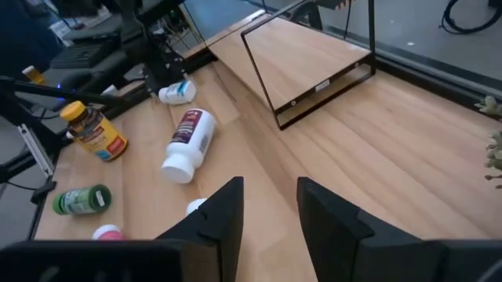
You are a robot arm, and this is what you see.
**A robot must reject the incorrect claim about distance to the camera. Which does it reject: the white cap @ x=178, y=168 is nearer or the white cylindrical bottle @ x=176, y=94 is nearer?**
the white cylindrical bottle is nearer

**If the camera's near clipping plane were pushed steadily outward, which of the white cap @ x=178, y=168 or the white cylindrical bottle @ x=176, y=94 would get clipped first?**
the white cap

